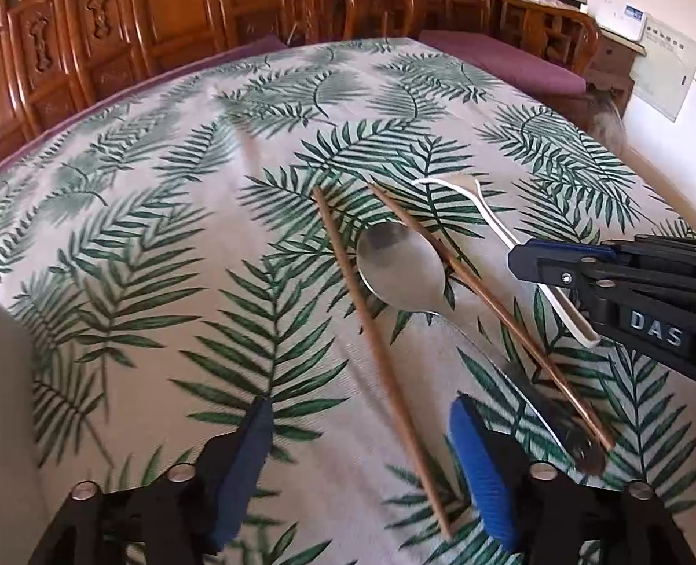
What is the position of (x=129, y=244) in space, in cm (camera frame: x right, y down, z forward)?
(-14.6, -2.8, 20.6)

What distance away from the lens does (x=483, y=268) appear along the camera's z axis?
0.612ft

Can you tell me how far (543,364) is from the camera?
14.6 cm

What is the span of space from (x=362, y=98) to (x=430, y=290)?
0.25m

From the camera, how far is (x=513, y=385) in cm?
14.0

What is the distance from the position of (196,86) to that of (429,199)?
0.38 meters

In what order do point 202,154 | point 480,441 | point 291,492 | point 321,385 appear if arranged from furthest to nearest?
point 202,154, point 321,385, point 291,492, point 480,441

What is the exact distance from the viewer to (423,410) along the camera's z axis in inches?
5.45

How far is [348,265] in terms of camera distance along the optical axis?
0.608 feet

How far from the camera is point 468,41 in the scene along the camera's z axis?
0.90m

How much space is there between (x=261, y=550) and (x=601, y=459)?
0.15 meters

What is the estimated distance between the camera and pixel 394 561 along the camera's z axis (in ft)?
0.33

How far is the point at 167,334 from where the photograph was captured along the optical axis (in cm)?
16.4

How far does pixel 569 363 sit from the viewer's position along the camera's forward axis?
148mm

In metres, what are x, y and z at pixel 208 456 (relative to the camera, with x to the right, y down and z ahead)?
(-0.037, 0.044, 0.078)

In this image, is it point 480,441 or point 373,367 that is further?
point 373,367

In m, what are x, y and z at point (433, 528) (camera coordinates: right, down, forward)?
(0.032, 0.092, 0.107)

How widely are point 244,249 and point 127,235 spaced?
97 mm

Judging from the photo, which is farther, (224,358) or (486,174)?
(486,174)

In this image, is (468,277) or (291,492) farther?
(468,277)

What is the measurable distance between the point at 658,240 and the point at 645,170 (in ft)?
5.40

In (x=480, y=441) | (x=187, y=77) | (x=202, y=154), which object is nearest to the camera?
(x=480, y=441)
